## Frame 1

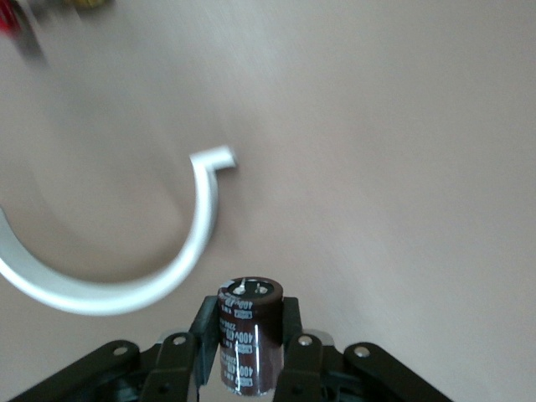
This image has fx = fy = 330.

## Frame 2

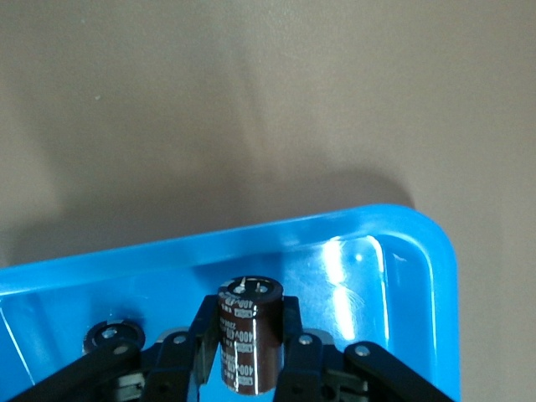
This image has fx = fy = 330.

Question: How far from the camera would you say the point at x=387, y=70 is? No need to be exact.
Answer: The camera sees the point at x=387, y=70 at a depth of 15 centimeters.

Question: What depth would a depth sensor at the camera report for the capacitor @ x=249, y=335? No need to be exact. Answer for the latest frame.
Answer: The depth of the capacitor @ x=249, y=335 is 13 centimeters.

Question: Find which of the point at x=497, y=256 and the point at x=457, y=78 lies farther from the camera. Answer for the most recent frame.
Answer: Looking at the point at x=497, y=256 and the point at x=457, y=78, the one further back is the point at x=497, y=256.

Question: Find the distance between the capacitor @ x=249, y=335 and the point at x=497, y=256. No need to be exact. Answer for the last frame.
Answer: Between the capacitor @ x=249, y=335 and the point at x=497, y=256, the distance is 14 centimeters.

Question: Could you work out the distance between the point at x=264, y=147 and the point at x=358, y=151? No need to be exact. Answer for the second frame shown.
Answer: The point at x=264, y=147 and the point at x=358, y=151 sit about 5 centimeters from each other.

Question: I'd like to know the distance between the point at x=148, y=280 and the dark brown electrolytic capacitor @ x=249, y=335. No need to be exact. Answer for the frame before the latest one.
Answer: The straight-line distance between the point at x=148, y=280 and the dark brown electrolytic capacitor @ x=249, y=335 is 13 centimeters.

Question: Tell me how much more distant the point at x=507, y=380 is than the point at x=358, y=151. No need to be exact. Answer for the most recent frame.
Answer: Seen from the camera, the point at x=507, y=380 lies further off than the point at x=358, y=151 by about 4 centimeters.

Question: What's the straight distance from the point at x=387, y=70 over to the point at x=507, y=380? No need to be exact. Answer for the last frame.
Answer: A straight line from the point at x=387, y=70 to the point at x=507, y=380 would be 20 centimeters long.

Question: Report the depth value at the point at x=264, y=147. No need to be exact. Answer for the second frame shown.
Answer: Seen from the camera, the point at x=264, y=147 lies at a depth of 16 centimeters.

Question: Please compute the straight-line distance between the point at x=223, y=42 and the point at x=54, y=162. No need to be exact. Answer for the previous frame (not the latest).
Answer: The Euclidean distance from the point at x=223, y=42 to the point at x=54, y=162 measures 15 centimeters.

